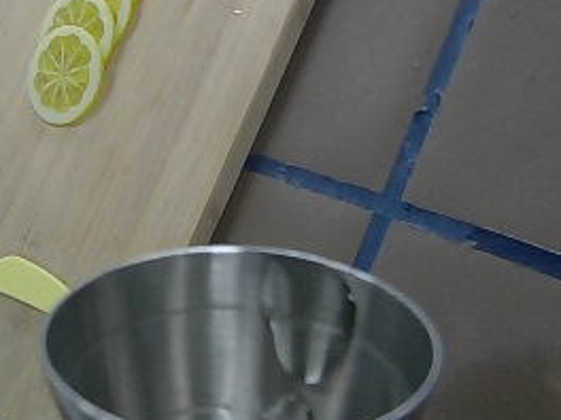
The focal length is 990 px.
Question: In terms of distance from the camera, by what margin does the point at (281, 145) exceed the point at (453, 378)? Measure in centimetres.
Answer: 6.8 cm

Question: The point at (66, 406) or the point at (332, 179): which one is nearer the camera?
Answer: The point at (66, 406)

Question: The point at (281, 145) to the point at (453, 378), how far? Measure in centimetres.
Answer: 14.8 cm

Question: From the camera, how far is the point at (349, 37)? Measure in centimetres.
Answer: 52.1 cm

Question: Please tell me the depth of the point at (338, 128) as seen from the camera. Measure in centimetres.
Answer: 51.1 cm

Question: distance camera the point at (298, 39)
Measure in centimetres.
Answer: 53.5 cm

